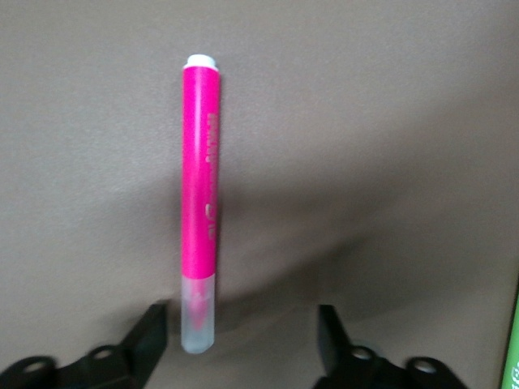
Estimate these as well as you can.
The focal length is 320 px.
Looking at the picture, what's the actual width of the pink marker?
15 mm.
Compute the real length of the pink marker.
132 mm.
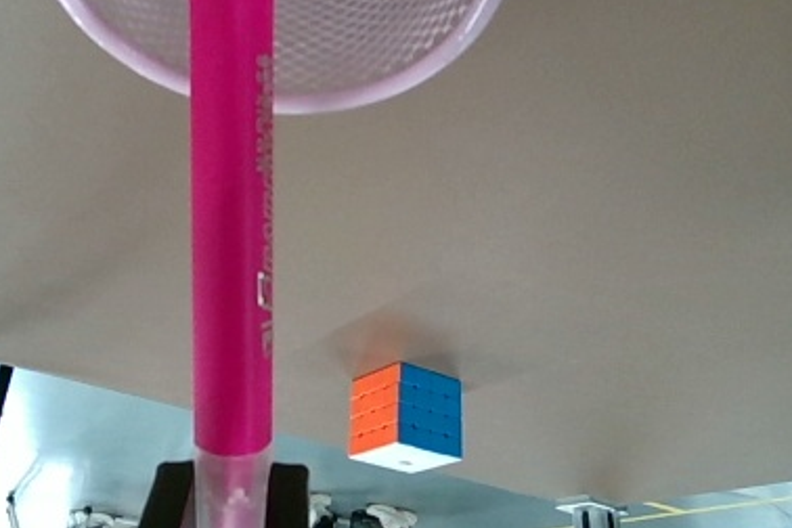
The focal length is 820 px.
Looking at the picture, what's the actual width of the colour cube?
81 mm.
